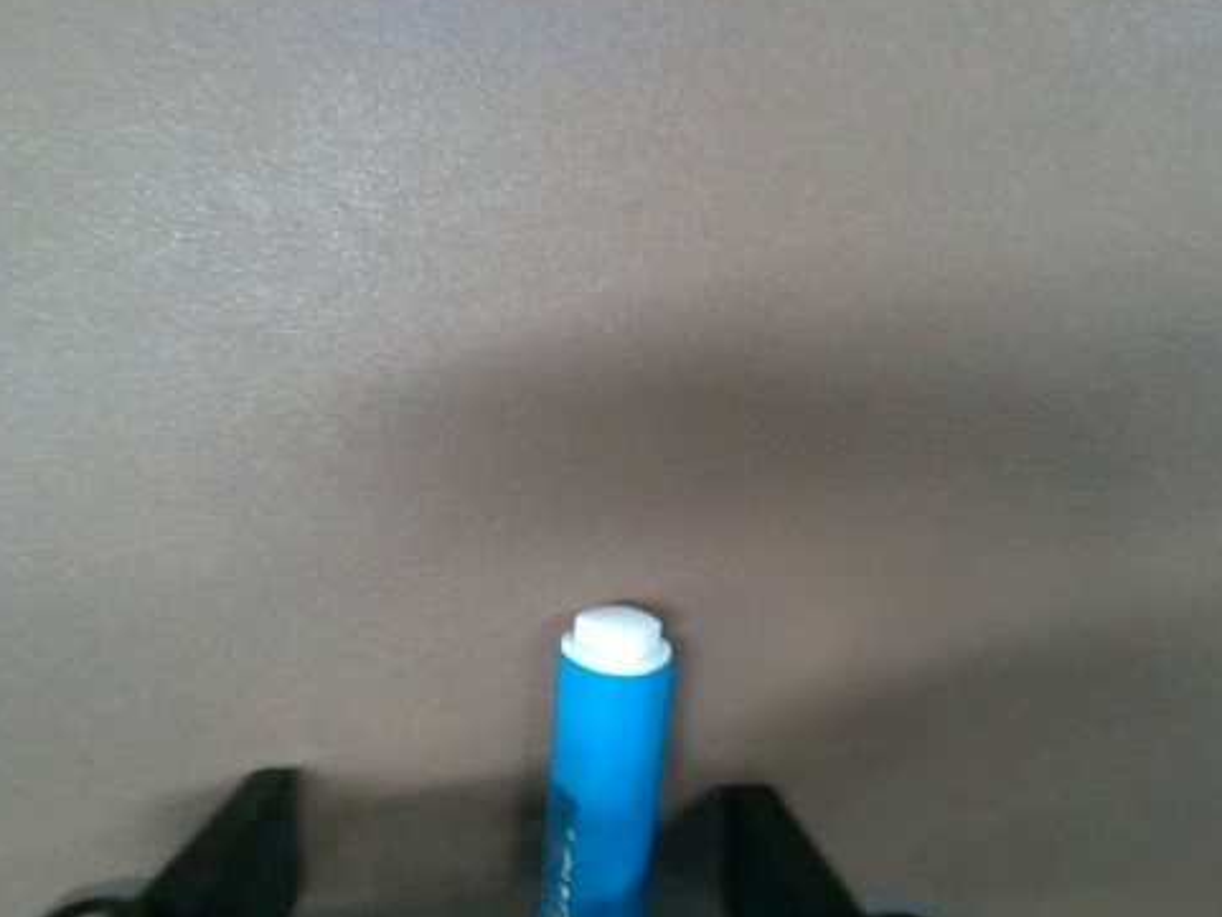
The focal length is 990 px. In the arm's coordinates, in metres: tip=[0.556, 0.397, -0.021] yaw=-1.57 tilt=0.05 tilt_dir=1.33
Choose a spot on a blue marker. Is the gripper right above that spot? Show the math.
Blue marker: pixel (603, 839)
Going straight down, the gripper lands at: (523, 816)
Gap right in the image ≈ 0.014 m
Gap up in the image ≈ 0.009 m (as if seen from straight overhead; perspective puts the point's pixel below the landing spot)
Image right, in the arm's axes = (cos(yaw), sin(yaw)) = (cos(-1.57), sin(-1.57)) = (0.001, -1.000)
Image up, in the arm's axes = (-sin(yaw), cos(yaw)) = (1.000, 0.001)
Move = gap right × image right + gap up × image up = 0.014 × (0.001, -1.000) + 0.009 × (1.000, 0.001) = (0.009, -0.014) m
New position = tip + move = (0.556, 0.397) + (0.009, -0.014) = (0.565, 0.383) m
Distance to move = √(0.009² + (-0.014)²) = 0.017 m
Lined up (within 0.02 m)? 0.017 < 0.02, so yes
